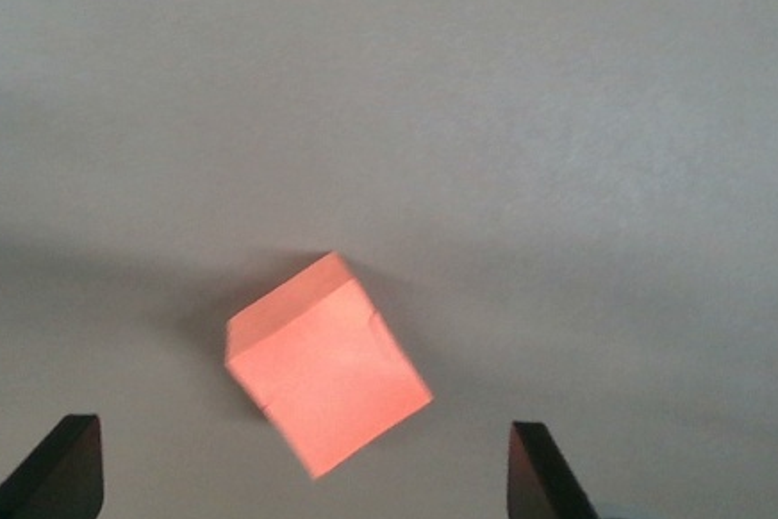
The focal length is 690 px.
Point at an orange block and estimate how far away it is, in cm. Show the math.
Pixel: (327, 362)
Endpoints: (259, 408), (384, 323)
Apparent size = sqrt((384 - 259)^2 + (408 - 323)^2) = 151 px
Physical size ≈ 5.9 cm
Distance = focal length * physical size / apparent size = 690 * 5.9 / 151 = 27.0 cm
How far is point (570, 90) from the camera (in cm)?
33.3
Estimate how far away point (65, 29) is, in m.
0.298
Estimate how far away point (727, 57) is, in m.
0.343
